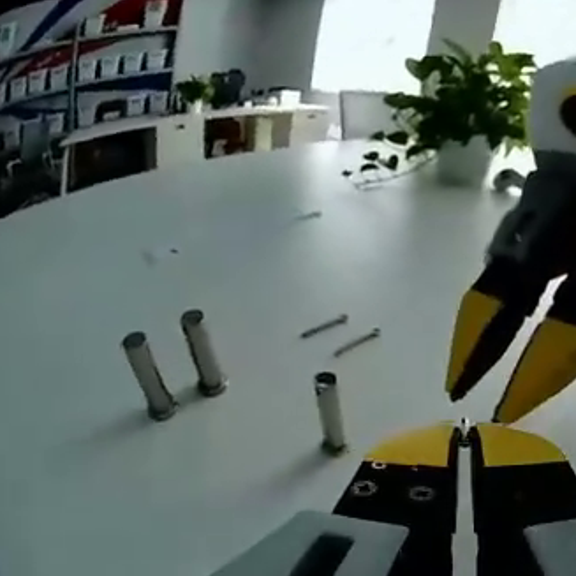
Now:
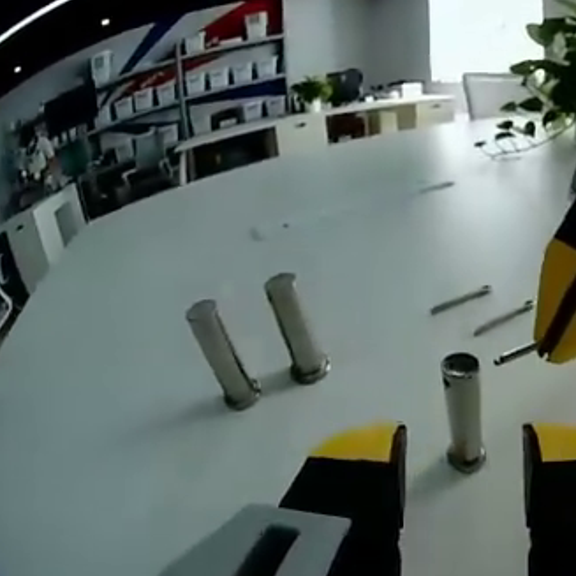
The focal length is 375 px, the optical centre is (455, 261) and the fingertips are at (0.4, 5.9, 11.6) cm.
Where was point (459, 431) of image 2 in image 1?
[328, 427]
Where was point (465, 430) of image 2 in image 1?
[331, 426]
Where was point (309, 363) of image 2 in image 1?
[213, 380]
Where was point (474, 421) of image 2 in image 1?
[337, 420]
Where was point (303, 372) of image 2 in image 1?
[209, 387]
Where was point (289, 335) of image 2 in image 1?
[200, 359]
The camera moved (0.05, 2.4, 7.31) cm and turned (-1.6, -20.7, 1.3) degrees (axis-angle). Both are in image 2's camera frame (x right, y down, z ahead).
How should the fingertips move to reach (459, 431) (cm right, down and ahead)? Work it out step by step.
In image 1: (328, 427)
Lens distortion: too large to triangulate
Depth by eye ≈ 14.4 cm
Right of the camera ≈ 0.2 cm
Down from the camera ≈ 7.1 cm
Offset = (right, down, depth) - fingertips = (0.2, 7.1, 14.4) - (0.4, 5.9, 11.6) = (-0.2, 1.2, 2.8) cm
Between the fingers? no
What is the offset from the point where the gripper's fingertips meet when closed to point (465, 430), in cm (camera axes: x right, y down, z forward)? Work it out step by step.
In image 1: (331, 426)
Lens distortion: too large to triangulate
Depth by eye ≈ 14.3 cm
Right of the camera ≈ 0.4 cm
Down from the camera ≈ 7.0 cm
Offset = (right, down, depth) - fingertips = (0.4, 7.0, 14.3) - (0.4, 5.9, 11.6) = (0.0, 1.1, 2.7) cm
Between the fingers? no
